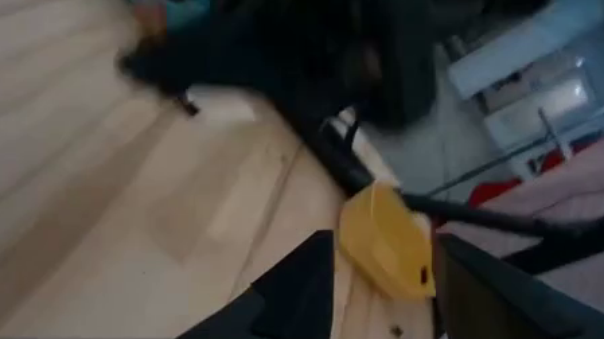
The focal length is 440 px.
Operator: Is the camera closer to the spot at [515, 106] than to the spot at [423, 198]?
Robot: Nope
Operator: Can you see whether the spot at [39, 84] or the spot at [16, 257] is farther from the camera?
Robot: The spot at [39, 84]
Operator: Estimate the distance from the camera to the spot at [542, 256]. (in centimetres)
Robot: 59.4 centimeters
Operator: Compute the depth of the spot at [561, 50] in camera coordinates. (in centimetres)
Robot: 389.9 centimeters
